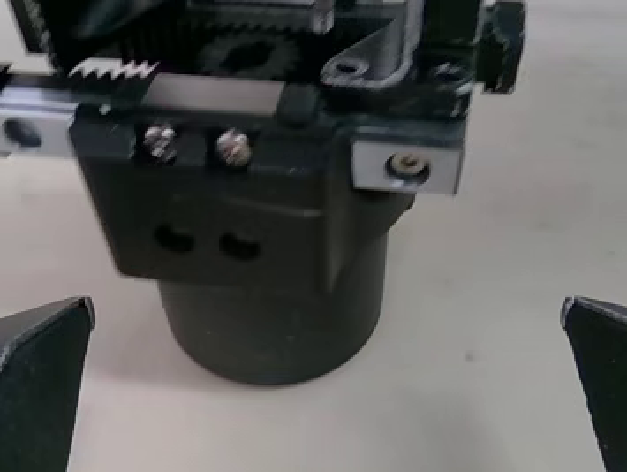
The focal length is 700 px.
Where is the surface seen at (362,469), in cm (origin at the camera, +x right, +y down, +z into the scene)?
(0.9, 4.1, 12.2)

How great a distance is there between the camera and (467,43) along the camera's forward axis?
0.092 metres

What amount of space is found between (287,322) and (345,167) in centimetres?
3.6

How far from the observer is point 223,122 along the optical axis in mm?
89

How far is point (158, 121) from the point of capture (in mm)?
90

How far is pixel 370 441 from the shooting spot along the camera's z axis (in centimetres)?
12.6

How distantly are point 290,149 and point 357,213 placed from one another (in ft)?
0.066

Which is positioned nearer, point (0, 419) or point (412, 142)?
point (0, 419)

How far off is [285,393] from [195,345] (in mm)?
20

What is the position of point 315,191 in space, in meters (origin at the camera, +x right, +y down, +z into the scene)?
(0.000, -0.006, 0.090)

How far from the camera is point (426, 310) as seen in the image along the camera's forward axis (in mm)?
147

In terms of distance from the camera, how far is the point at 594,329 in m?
0.095

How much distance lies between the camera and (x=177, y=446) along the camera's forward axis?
126mm

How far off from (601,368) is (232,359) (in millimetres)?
65

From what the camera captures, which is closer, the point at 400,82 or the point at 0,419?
the point at 0,419

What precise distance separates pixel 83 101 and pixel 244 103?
0.023 m

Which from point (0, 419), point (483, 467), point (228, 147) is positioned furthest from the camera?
point (483, 467)

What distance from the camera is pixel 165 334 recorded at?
145mm

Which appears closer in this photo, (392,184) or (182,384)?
(392,184)

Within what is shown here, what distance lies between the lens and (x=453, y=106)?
93 mm

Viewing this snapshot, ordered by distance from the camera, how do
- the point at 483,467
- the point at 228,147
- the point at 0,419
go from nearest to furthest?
the point at 0,419, the point at 228,147, the point at 483,467

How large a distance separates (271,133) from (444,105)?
23 millimetres

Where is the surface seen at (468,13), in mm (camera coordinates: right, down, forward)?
(19, -27, 89)
